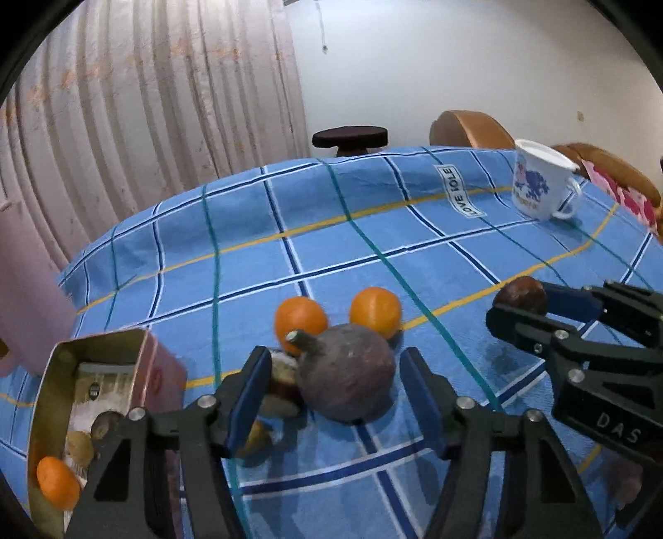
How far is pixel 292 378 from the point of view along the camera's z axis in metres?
0.123

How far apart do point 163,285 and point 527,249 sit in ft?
1.324

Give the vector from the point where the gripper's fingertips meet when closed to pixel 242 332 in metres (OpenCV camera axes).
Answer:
(-0.069, 0.001, 0.052)

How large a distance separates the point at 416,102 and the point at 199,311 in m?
2.583

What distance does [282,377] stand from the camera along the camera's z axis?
0.120 m

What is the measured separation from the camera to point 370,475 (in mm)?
103

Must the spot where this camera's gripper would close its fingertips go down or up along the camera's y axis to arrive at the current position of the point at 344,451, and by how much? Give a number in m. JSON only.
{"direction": "down", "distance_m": 0.053}

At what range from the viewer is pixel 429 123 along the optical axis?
6.505 ft

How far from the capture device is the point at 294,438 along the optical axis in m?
0.123

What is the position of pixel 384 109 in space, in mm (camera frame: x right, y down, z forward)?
(483, -1678, 1966)

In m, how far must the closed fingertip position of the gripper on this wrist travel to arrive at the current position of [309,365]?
0.021

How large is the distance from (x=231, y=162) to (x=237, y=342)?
149.9 centimetres

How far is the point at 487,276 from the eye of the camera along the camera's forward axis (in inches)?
7.72

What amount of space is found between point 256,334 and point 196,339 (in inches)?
2.12

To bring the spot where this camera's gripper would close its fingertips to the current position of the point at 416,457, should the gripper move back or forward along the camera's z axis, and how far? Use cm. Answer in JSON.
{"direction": "back", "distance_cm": 2.4}

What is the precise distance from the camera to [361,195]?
0.939 ft

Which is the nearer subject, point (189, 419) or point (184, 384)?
point (189, 419)

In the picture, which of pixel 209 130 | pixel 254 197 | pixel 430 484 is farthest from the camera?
pixel 209 130

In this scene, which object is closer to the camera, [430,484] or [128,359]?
[430,484]

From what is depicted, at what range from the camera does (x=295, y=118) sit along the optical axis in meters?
1.929

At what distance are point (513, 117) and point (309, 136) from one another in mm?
2171

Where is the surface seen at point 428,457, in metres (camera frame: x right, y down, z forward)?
(0.050, 0.090, 0.105)

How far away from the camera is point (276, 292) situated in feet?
0.693

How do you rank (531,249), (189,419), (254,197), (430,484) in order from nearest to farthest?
(189,419) < (430,484) < (531,249) < (254,197)

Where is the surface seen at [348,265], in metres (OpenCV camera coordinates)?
(0.013, -0.018, 0.228)

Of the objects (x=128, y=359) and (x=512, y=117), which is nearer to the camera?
(x=128, y=359)

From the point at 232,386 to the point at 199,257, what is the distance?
9.11 inches
